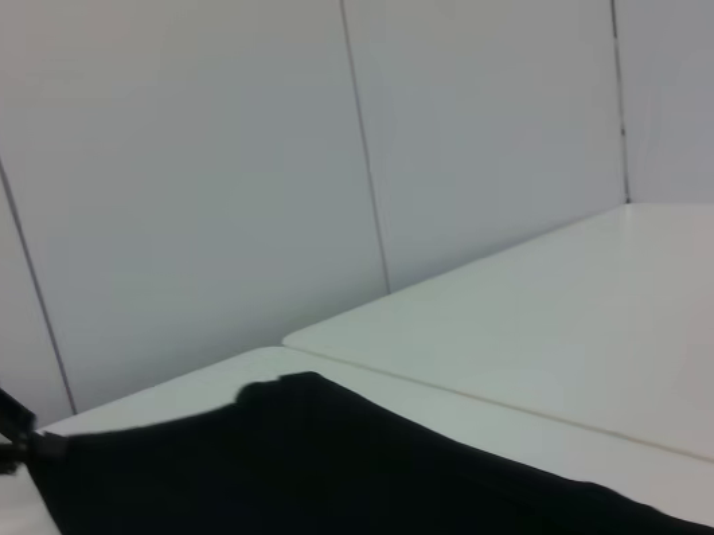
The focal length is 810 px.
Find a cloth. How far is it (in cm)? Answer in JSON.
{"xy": [297, 514], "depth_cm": 48.7}
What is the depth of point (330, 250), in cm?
92.6
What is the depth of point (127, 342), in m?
0.84
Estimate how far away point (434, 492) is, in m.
0.48
